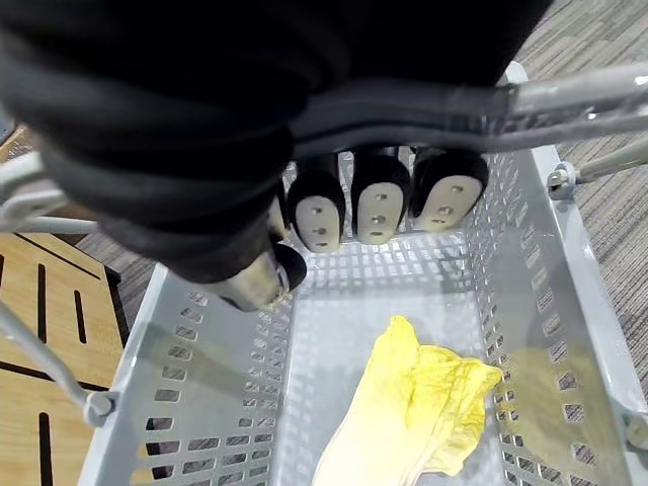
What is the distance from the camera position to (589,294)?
12.2 cm

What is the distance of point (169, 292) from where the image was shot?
0.643ft

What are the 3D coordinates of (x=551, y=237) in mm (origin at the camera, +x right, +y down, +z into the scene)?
(109, -8, 142)

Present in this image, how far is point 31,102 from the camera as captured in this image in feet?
0.133

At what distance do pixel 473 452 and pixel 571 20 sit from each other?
4.381 ft

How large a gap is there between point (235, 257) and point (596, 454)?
0.500 feet

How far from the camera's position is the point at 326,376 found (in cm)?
31.5

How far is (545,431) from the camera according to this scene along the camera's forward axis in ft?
0.522

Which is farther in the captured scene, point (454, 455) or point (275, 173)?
point (454, 455)

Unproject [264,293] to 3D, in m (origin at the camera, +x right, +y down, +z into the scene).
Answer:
(-0.016, 0.011, 0.091)

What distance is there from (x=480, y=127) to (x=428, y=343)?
0.928ft

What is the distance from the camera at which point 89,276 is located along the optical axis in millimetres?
952

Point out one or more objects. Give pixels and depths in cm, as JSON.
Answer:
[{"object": "basket", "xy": [212, 396], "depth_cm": 22.1}]

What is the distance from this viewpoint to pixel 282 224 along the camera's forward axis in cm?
9.1

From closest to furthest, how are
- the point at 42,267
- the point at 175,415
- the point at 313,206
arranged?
the point at 313,206, the point at 175,415, the point at 42,267

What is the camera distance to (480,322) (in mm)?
303

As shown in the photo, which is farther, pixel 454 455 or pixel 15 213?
pixel 454 455

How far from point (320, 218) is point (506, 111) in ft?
0.169
